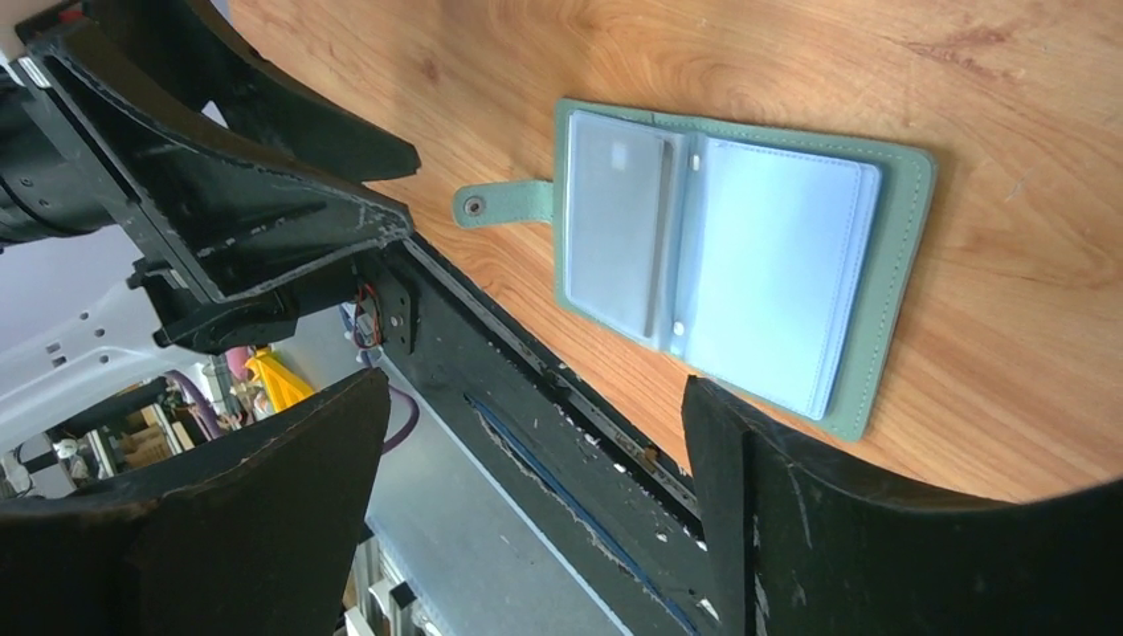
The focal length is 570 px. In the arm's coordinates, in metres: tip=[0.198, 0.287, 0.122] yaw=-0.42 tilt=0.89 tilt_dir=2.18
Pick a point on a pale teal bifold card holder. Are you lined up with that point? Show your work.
Pale teal bifold card holder: at (738, 228)
Going straight down, the gripper lands at: (742, 277)
Gap right in the picture ≈ -0.004 m
Gap up in the picture ≈ 0.018 m
Picture right, in the arm's axes = (cos(yaw), sin(yaw)) = (cos(-0.42), sin(-0.42)) = (0.913, -0.408)
Picture up, in the arm's axes = (-sin(yaw), cos(yaw)) = (0.408, 0.913)
Move = gap right × picture right + gap up × picture up = -0.004 × (0.913, -0.408) + 0.018 × (0.408, 0.913) = (0.004, 0.018) m
Target = tip + move = (0.198, 0.287) + (0.004, 0.018) = (0.202, 0.305) m
Distance to move = √(0.004² + 0.018²) = 0.018 m
Lined up (within 0.02 m)? 0.018 < 0.02, so yes
